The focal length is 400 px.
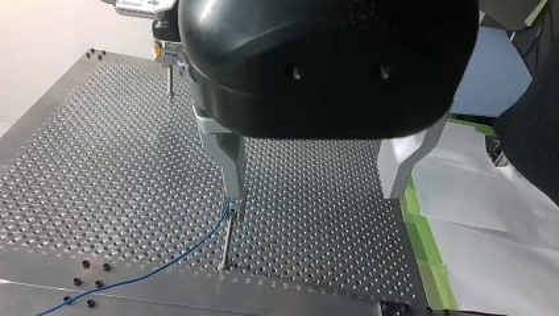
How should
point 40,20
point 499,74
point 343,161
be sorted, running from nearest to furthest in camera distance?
point 343,161
point 499,74
point 40,20

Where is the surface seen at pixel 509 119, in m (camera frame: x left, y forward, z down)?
(-0.596, 1.063, -0.136)

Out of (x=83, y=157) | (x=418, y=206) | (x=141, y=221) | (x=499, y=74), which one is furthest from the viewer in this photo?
(x=499, y=74)

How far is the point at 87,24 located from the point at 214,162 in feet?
3.338

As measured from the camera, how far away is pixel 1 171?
69.1 cm

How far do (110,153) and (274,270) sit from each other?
0.400 metres

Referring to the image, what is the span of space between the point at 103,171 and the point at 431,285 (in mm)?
614

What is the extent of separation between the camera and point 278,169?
0.840 metres

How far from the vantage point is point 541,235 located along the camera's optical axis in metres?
0.841

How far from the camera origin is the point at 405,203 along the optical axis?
0.833 meters

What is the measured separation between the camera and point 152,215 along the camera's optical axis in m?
0.681

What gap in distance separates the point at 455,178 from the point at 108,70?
2.912 ft

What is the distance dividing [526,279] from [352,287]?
1.126 feet

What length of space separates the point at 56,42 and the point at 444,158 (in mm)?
1452

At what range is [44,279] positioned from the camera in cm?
55.6

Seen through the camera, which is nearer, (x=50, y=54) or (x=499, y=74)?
(x=499, y=74)

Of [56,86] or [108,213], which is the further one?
[56,86]

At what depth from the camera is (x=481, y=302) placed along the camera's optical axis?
0.673 meters

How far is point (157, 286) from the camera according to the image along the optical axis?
582 millimetres

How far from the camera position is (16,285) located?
543mm

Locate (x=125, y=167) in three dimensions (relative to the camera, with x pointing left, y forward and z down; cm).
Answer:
(29.8, 75.7, -0.5)

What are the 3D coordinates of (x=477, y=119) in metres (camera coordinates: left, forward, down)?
(-0.584, 1.213, -0.155)

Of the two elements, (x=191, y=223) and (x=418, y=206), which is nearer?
(x=191, y=223)
